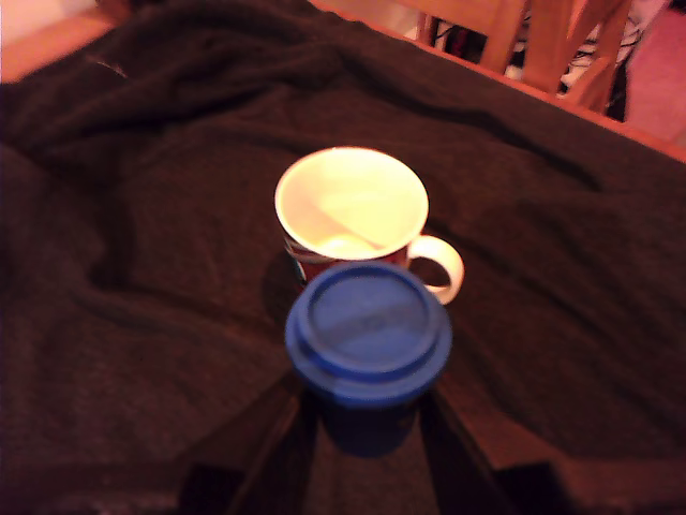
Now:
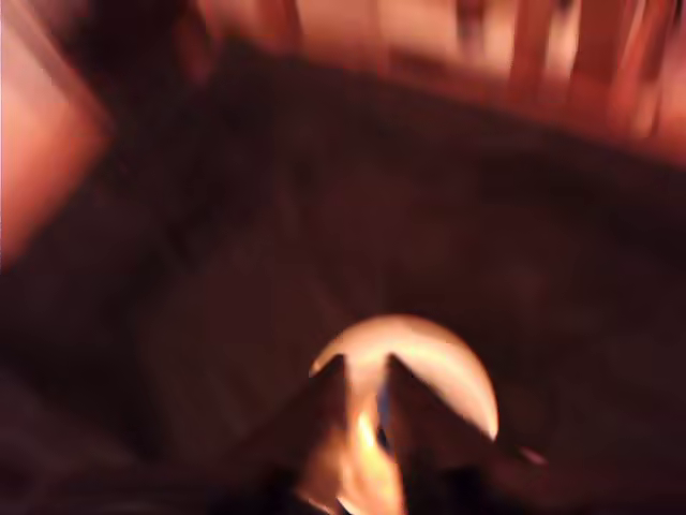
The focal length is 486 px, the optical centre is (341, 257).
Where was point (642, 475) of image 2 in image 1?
on the gripper
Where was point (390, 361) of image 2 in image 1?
on the gripper
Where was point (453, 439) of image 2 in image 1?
on the gripper
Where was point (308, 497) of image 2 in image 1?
on the gripper
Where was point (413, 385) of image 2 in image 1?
on the gripper
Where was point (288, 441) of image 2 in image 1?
on the gripper
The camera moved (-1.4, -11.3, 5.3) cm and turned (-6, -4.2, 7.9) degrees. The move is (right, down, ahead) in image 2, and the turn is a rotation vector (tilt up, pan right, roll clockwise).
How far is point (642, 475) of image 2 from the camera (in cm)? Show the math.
Same point in image 1: it moves with the camera, so can't triangulate
Estimated depth ≈ 5.5 cm
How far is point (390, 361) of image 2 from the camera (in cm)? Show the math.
Same point in image 1: it moves with the camera, so can't triangulate
Estimated depth ≈ 12.7 cm
